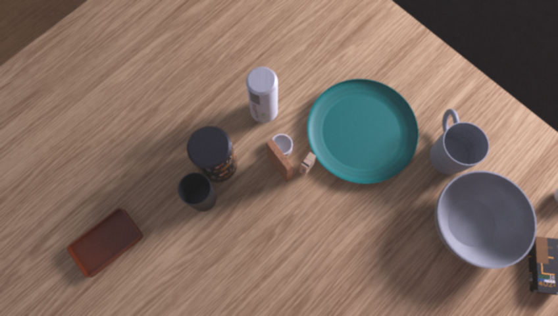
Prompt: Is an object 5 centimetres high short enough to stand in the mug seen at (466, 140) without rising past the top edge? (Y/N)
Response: Y

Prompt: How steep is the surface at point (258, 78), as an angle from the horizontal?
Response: 0°

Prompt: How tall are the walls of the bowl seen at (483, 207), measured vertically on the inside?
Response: 6 centimetres

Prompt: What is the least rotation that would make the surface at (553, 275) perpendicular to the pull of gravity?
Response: 0°

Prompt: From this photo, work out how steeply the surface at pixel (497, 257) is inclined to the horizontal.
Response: 52°

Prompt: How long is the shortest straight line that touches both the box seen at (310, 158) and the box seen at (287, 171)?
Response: 2 centimetres

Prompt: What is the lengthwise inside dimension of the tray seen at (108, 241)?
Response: 11 centimetres

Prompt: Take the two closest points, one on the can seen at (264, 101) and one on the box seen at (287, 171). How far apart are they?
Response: 6 centimetres

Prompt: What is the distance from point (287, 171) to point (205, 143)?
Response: 14 centimetres

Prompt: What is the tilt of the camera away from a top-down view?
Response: 16°

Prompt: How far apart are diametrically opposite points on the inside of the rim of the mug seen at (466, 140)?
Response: 8 centimetres

